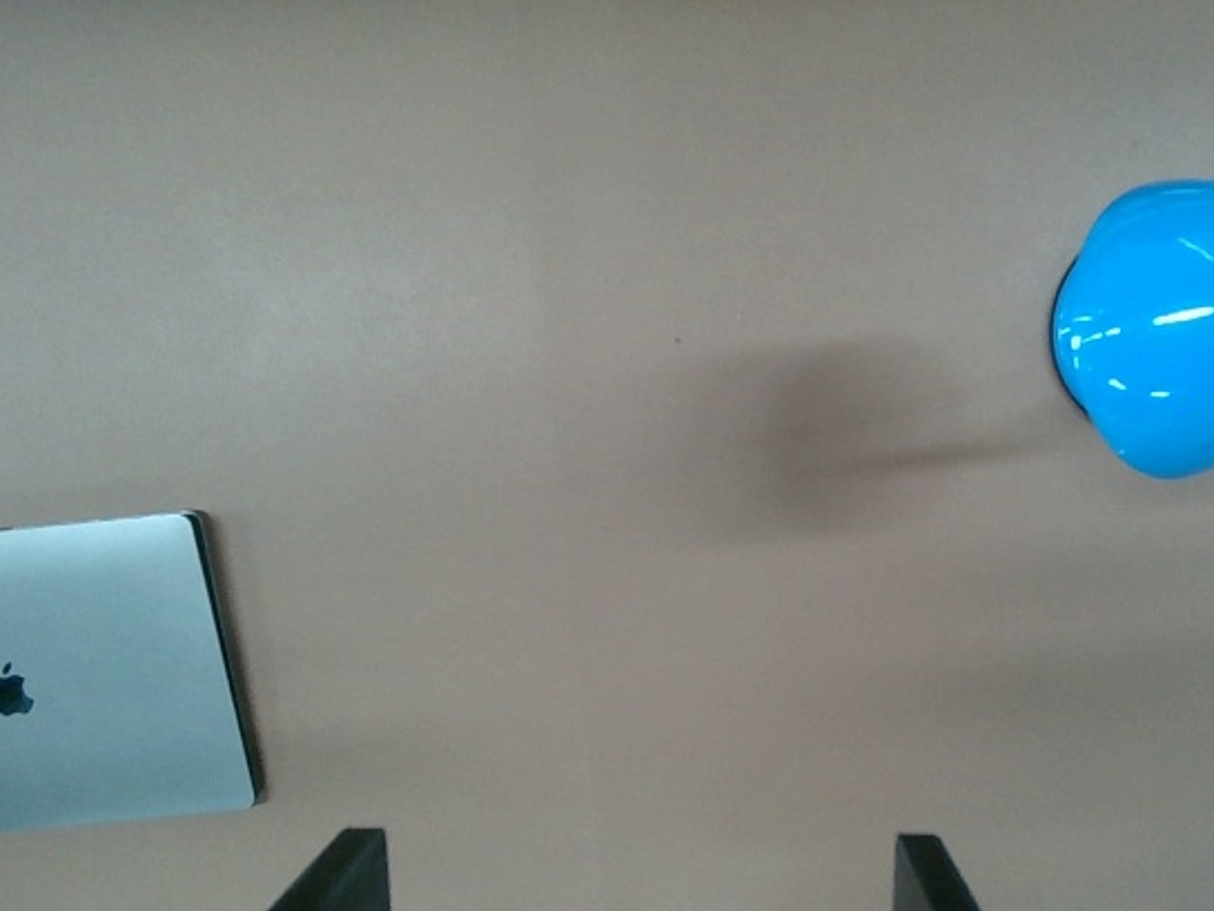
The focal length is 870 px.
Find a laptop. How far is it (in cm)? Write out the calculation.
Position in the image: (114, 696)
Edge pixels: (99, 522), (125, 817)
Span in pixels = √((125 − 99)² + (817 − 522)²) = 296 px
Real span ≈ 20.9 cm
Depth = focal length × real span ÷ span in pixels = 870 × 20.9 ÷ 296 = 61.4 cm
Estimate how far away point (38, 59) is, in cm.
52.6
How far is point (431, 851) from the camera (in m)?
0.613
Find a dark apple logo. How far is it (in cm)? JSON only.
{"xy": [5, 689], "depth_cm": 58.4}
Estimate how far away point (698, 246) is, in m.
0.543
